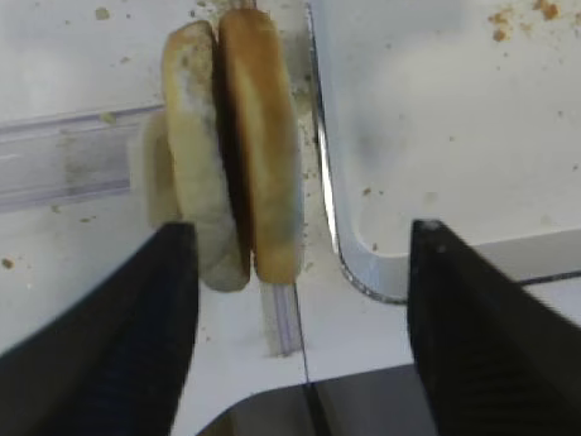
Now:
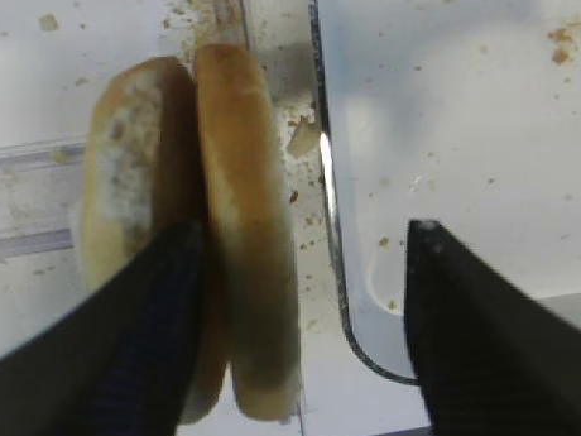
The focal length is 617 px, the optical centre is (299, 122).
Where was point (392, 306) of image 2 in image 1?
[375, 248]
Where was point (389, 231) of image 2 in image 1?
[371, 183]
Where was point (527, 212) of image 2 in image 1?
[483, 165]
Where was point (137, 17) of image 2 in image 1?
[169, 8]
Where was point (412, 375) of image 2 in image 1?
[393, 295]
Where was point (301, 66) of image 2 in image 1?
[297, 45]
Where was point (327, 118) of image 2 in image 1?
[319, 87]
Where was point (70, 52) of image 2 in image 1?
[117, 36]
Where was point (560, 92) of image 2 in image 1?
[501, 65]
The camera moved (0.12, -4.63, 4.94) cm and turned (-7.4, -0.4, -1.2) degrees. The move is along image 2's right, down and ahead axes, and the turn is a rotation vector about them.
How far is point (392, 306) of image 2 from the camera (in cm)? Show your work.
In image 1: (375, 248)
Lens distortion: small
Without the rotation = (375, 248) rotated by (7.4, 0.4, 1.2) degrees = (376, 168)
Disparity in y = 168 − 306 = -138 px
Pixels from centre = 168 − 122 = 46 px
Depth = (focal length × move down − pixels from centre × move ahead) ÷ disparity = (617 × (-4.63) − 46 × 4.94) ÷ (-138) = (-2856.71 − 227.24) ÷ (-138) = -3083.95 ÷ (-138) = 22.3 cm
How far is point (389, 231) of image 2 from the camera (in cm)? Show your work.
In image 1: (371, 183)
Lens distortion: small
Without the rotation = (371, 183) rotated by (7.4, 0.4, 1.2) degrees = (375, 105)
Disparity in y = 105 − 231 = -126 px
Pixels from centre = 105 − 122 = -17 px
Depth = (focal length × move down − pixels from centre × move ahead) ÷ disparity = (617 × (-4.63) − (-17) × 4.94) ÷ (-126) = (-2856.71 − (-83.98)) ÷ (-126) = -2772.73 ÷ (-126) = 22.0 cm
